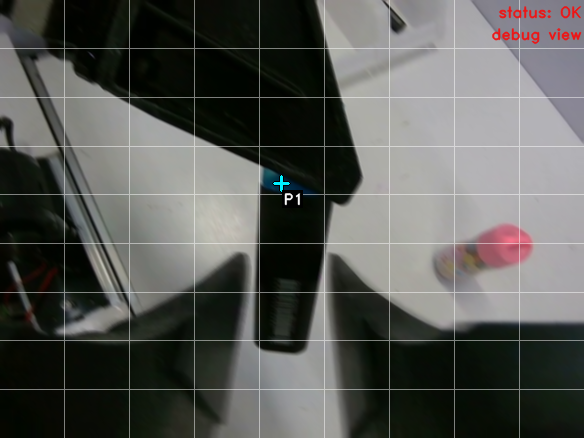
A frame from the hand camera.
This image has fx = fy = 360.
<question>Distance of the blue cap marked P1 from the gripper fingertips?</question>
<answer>3.5 centimeters</answer>
